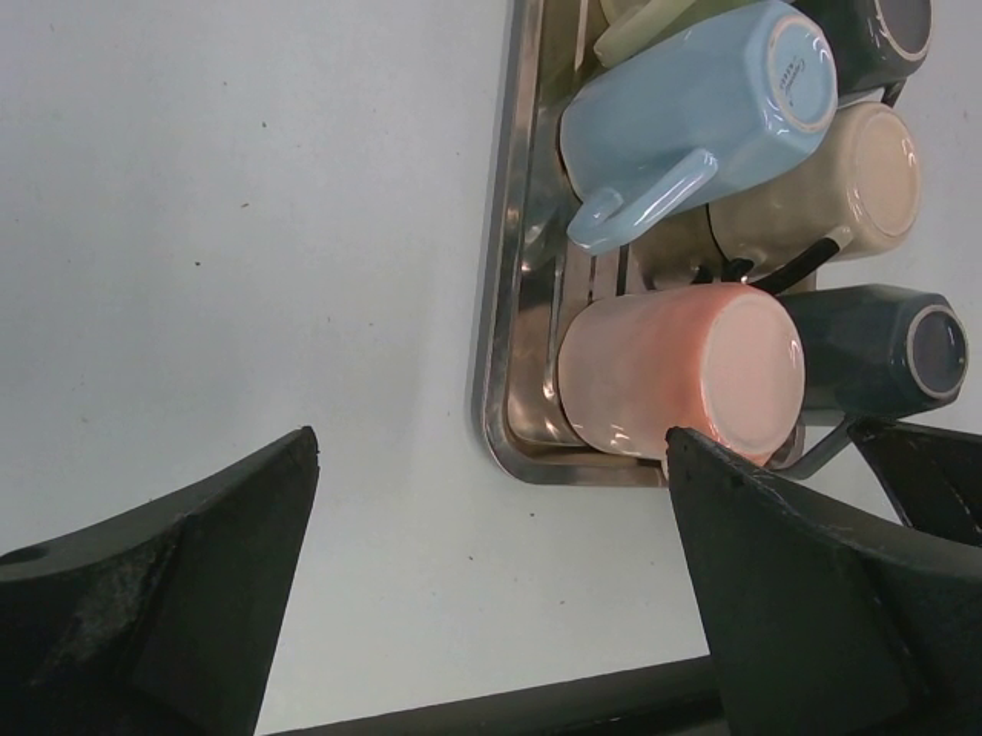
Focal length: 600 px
I need the distance between the fingertips and the metal tray at pixel x=540, y=279. Say it as you would aloud.
Answer:
eighteen centimetres
Along the direction of approach, how far does the blue mug at pixel x=724, y=106 lie ahead of the tips? Say it as you would aloud.
Answer:
fifteen centimetres
Do we move right or left to line up with the blue mug at pixel x=724, y=106?
Answer:
right
